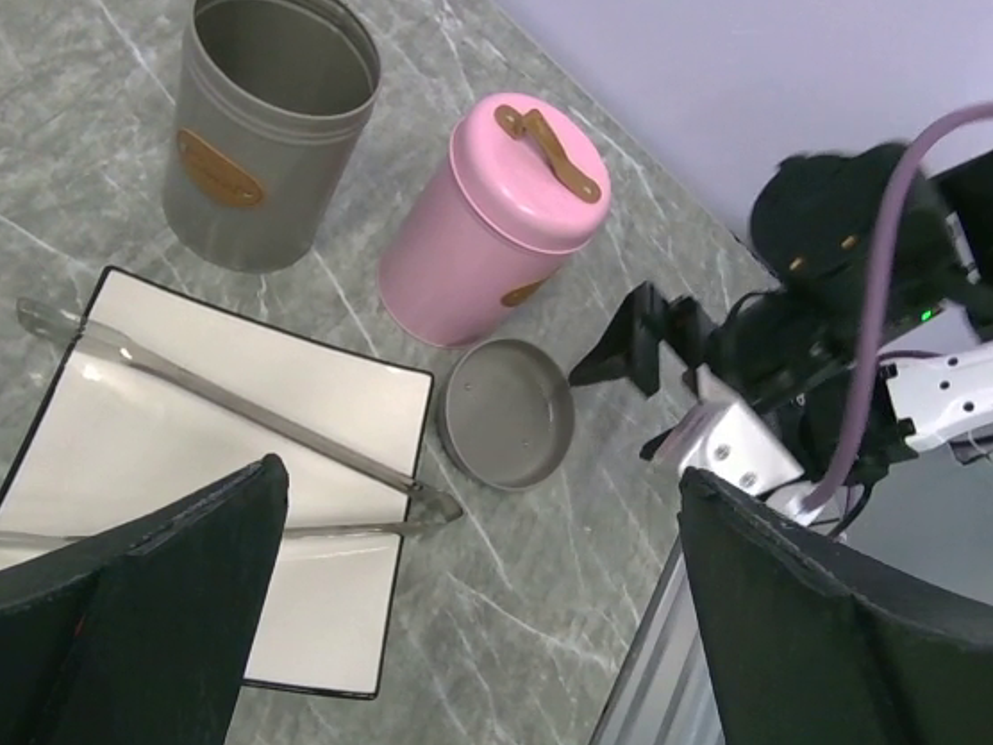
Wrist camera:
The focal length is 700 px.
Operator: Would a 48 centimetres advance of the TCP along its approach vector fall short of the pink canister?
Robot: Nope
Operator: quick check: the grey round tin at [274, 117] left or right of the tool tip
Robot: Left
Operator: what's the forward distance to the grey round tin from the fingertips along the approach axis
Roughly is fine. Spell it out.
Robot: Twenty-six centimetres
